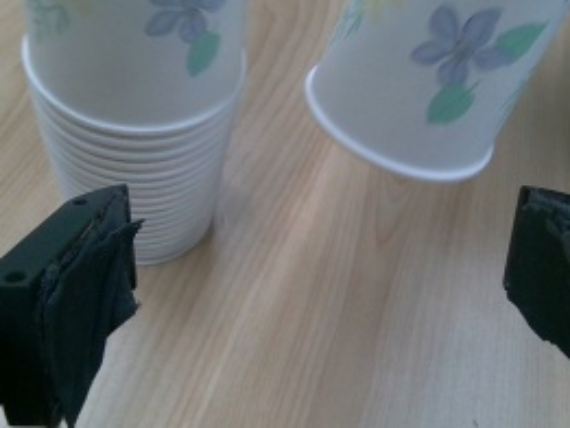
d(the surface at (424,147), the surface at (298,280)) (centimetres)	12.5
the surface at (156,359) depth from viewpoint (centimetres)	19.9
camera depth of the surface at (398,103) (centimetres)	11.8
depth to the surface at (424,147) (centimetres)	12.2
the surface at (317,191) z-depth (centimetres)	26.4
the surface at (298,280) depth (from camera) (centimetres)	23.4
